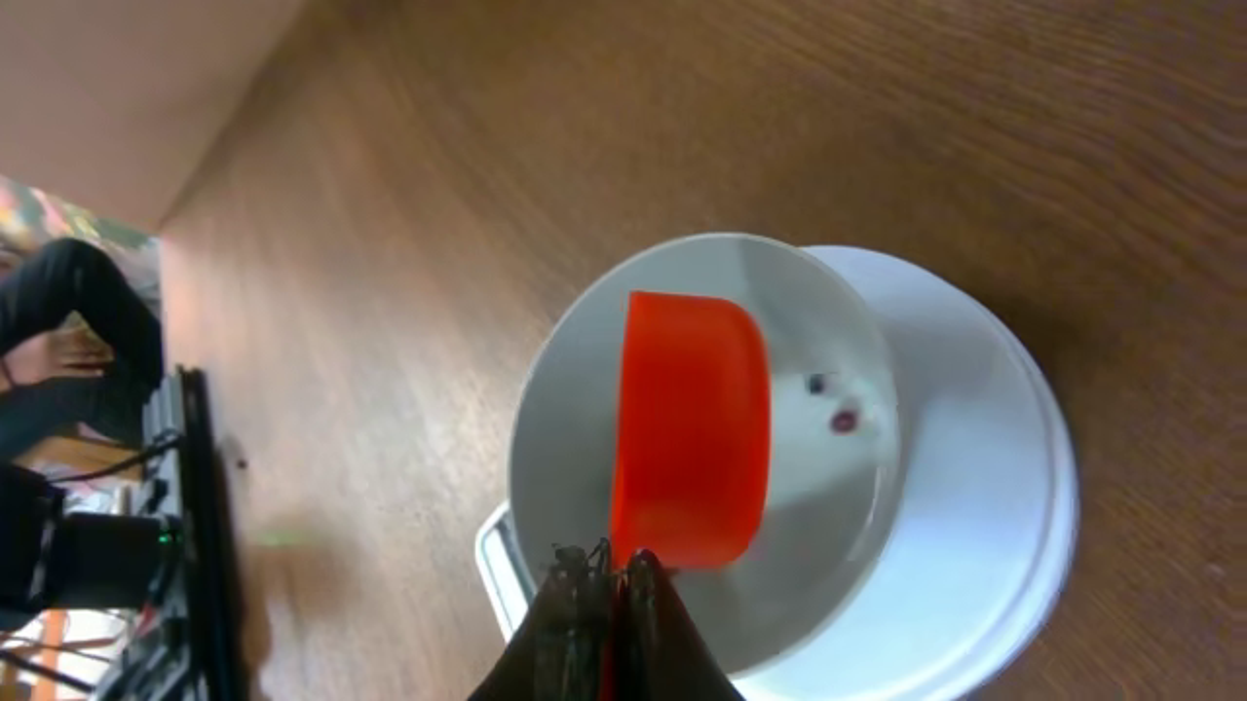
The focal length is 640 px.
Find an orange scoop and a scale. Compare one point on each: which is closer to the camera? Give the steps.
Orange scoop: pixel (694, 382), depth ~ 11.1 cm
Scale: pixel (942, 616), depth ~ 16.2 cm
Depths: 11.1 < 16.2
Closer to the camera: orange scoop
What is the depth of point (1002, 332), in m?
0.175
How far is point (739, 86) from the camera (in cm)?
30.9
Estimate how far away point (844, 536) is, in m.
0.177
